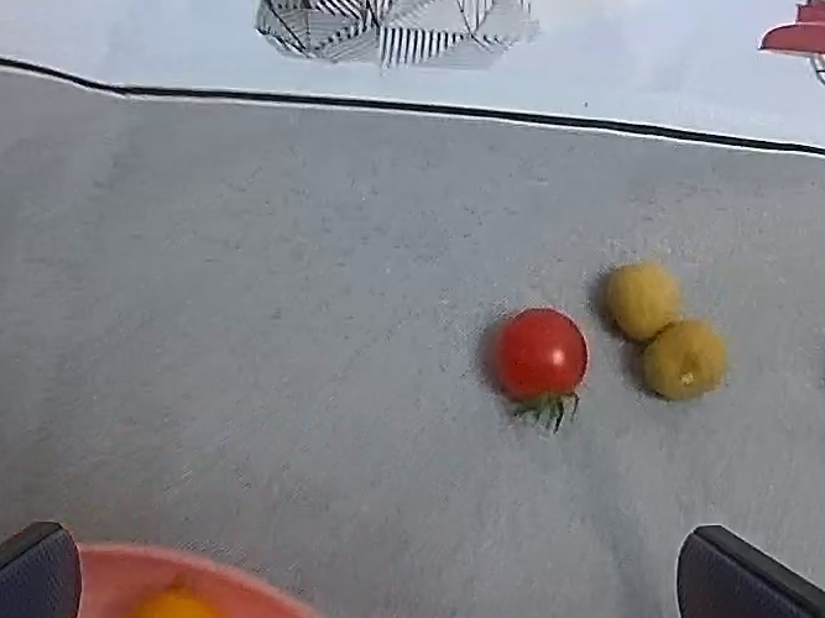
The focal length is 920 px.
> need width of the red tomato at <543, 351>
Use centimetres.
~3.1 cm
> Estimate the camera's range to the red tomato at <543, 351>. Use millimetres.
~298 mm
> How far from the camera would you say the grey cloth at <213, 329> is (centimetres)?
~31.8 cm
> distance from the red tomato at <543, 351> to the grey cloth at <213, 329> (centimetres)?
~11.4 cm
